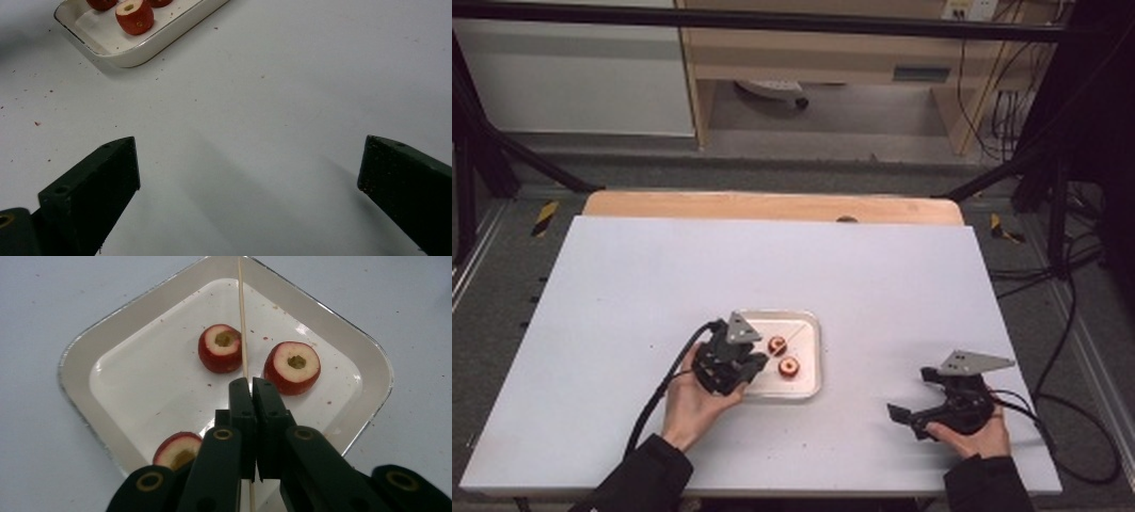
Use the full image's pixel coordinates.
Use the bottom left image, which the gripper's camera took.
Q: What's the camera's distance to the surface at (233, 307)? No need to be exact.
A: Around 17 cm.
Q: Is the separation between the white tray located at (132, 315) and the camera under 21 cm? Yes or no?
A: yes
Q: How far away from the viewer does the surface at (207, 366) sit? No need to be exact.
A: 14 cm.
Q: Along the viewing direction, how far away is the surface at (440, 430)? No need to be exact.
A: About 14 cm from the camera.
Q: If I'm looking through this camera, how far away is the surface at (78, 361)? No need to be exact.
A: Roughly 14 cm.
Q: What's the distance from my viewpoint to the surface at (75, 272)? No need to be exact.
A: About 18 cm from the camera.
